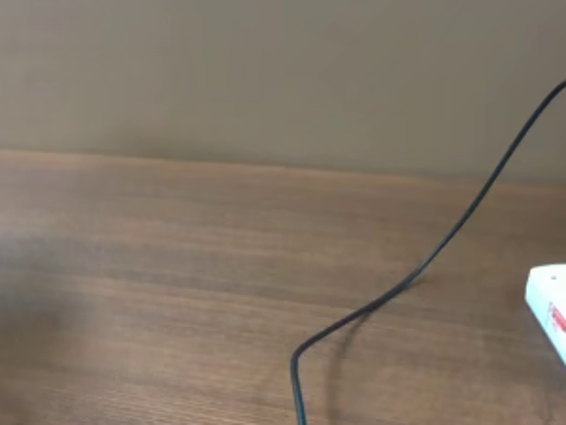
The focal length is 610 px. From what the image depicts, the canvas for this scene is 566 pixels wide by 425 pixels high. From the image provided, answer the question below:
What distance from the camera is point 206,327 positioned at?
412 mm

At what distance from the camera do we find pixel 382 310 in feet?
1.38

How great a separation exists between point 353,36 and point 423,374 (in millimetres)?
331

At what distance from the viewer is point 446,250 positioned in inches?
19.25

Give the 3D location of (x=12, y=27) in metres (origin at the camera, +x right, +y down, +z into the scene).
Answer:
(-0.289, -0.198, 0.640)

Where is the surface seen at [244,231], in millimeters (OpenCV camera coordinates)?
(-33, 16, 526)

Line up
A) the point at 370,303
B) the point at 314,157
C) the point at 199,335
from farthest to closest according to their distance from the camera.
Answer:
the point at 314,157 > the point at 370,303 > the point at 199,335

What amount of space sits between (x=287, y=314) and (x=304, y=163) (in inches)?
9.90

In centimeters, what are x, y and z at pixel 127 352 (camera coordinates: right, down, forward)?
(-9.8, 8.8, 39.1)

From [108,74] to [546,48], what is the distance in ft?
1.42

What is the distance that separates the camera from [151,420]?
1.119ft

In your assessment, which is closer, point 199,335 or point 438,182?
point 199,335

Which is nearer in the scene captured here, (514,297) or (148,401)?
(148,401)

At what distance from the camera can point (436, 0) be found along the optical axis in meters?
0.54

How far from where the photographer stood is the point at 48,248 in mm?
509

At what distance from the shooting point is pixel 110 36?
24.49 inches

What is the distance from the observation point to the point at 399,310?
0.42 metres

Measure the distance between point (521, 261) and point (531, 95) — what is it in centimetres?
17.6

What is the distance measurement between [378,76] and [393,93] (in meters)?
0.02

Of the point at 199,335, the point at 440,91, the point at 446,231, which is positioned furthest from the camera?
the point at 440,91

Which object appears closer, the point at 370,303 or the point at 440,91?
the point at 370,303

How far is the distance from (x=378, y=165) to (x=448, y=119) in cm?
8.3

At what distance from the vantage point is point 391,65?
575mm
